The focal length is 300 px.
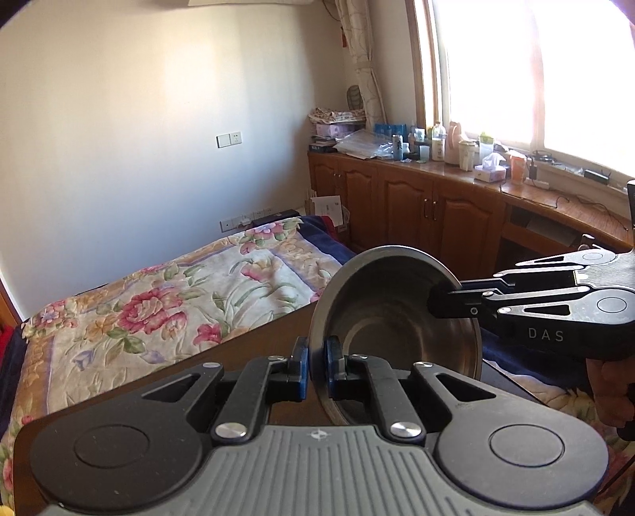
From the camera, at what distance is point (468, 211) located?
3.780 ft

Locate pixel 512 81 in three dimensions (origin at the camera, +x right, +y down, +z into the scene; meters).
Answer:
(1.013, -1.030, 1.060)

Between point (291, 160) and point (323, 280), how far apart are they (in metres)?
1.375

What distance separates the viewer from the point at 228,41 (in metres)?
1.409

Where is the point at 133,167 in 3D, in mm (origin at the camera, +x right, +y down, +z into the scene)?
(-1156, -674, 1474)

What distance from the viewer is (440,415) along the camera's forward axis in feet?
0.226

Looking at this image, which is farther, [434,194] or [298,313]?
[434,194]

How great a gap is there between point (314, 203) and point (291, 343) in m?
1.737

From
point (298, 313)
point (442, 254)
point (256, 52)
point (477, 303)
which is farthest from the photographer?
point (256, 52)

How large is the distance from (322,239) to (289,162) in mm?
1056

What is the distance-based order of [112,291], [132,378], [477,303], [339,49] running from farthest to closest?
[339,49] → [112,291] → [132,378] → [477,303]

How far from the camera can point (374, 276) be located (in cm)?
19.1

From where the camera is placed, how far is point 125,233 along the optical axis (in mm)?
1604

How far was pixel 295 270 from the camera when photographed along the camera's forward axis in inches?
42.14

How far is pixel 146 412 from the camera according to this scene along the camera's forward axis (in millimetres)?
61

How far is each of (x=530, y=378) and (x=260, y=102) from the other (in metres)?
2.059

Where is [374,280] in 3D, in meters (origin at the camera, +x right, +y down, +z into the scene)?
(0.035, 0.002, 0.193)

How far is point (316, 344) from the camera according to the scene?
140 mm

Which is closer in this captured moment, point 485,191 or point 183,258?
point 485,191

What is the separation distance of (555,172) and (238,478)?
1.536m

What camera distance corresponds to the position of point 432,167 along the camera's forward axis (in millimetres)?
1325

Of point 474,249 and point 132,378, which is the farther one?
point 474,249

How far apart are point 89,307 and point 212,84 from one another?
1.492 metres
